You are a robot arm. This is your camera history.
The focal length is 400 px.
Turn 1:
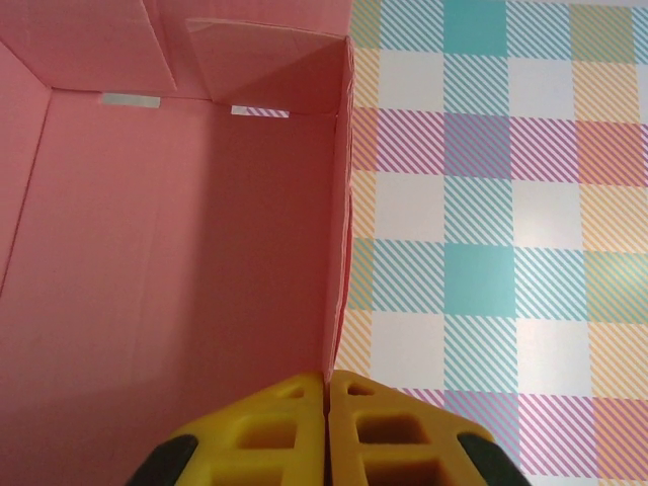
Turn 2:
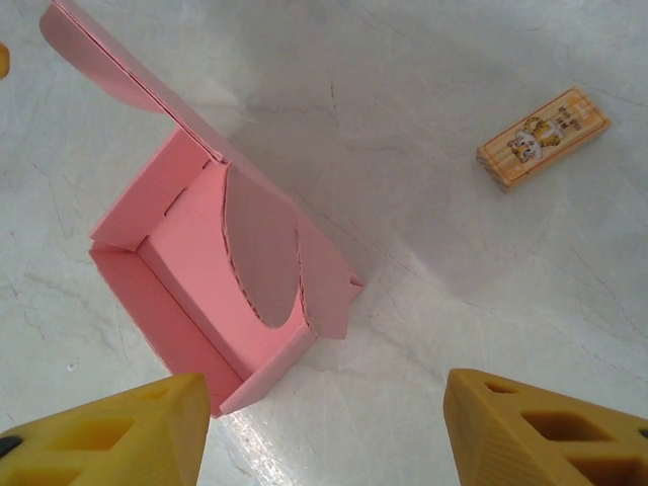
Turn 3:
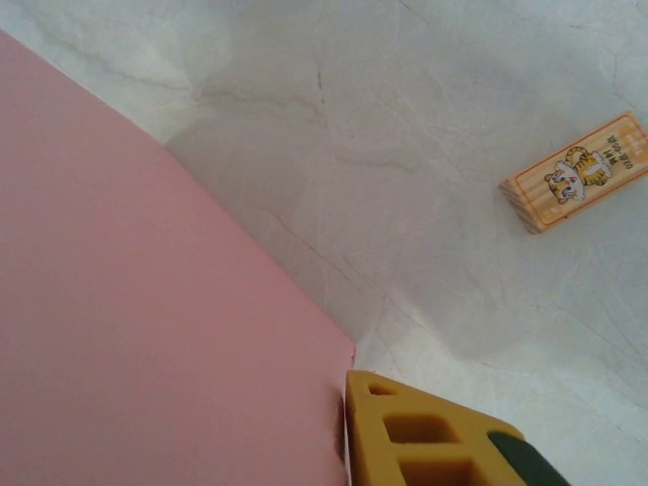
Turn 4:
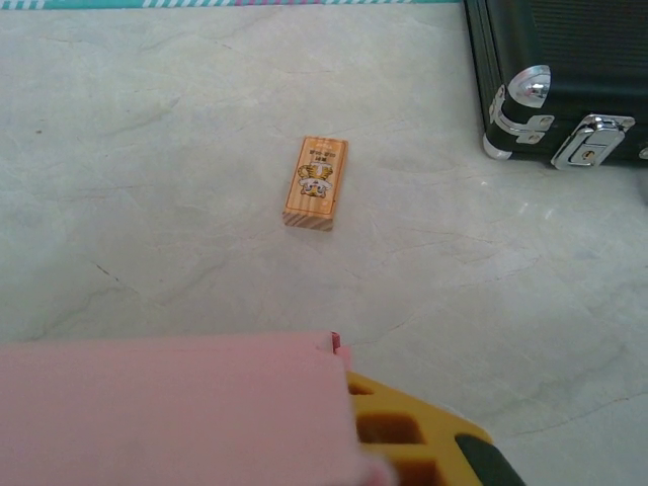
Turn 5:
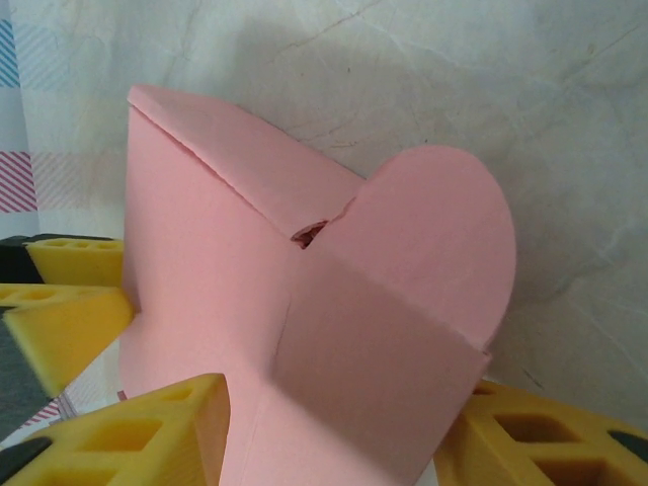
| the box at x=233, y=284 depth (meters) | 0.108 |
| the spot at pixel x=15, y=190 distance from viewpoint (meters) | 0.569 |
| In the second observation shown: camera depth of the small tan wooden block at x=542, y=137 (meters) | 0.213 |
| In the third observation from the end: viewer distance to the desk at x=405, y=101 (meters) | 0.203 |
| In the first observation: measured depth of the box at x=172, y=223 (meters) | 0.155 |
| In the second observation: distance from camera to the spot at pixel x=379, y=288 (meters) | 0.242 |
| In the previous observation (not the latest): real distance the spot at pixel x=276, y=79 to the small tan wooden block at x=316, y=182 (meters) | 0.115 |
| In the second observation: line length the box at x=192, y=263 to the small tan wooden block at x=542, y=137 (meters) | 0.233 |
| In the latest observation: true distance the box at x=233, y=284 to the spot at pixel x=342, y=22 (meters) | 0.083 |
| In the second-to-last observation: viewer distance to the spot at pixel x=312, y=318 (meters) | 0.210 |
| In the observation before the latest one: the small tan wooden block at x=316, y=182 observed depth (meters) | 0.235 |
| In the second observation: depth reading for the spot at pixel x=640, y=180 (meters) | 0.209 |
